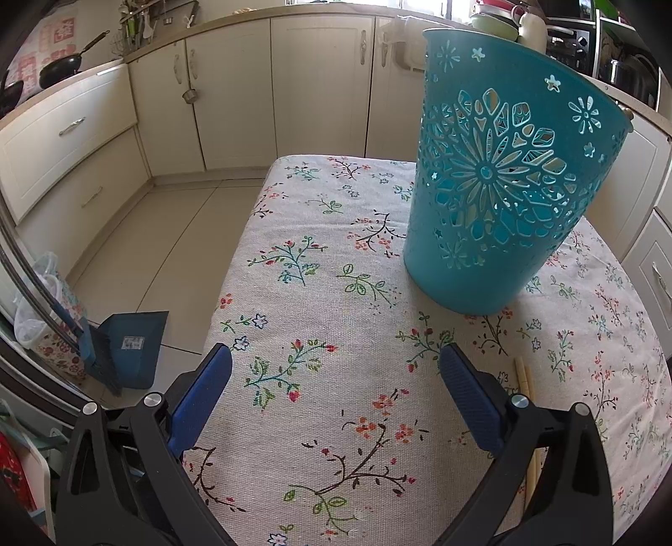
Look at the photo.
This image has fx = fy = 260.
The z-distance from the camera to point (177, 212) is 95.2 centimetres.
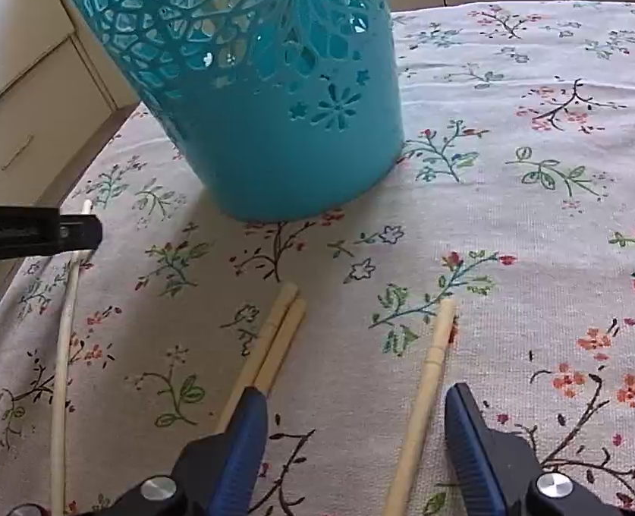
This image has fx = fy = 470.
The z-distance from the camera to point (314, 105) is 15.9 centimetres.
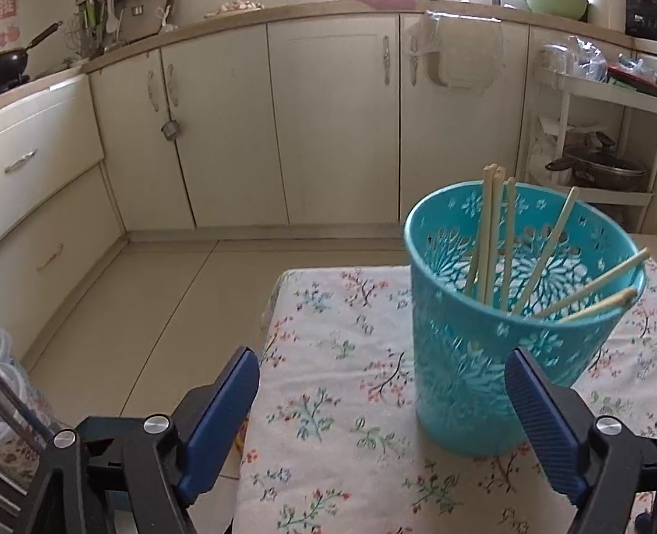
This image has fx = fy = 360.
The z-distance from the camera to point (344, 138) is 100.5 centimetres.
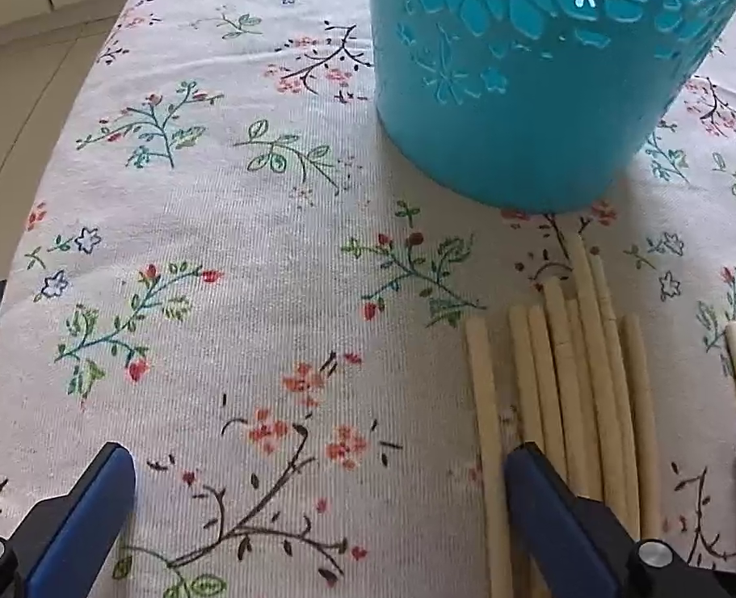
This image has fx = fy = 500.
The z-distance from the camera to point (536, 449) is 11.1 centimetres.
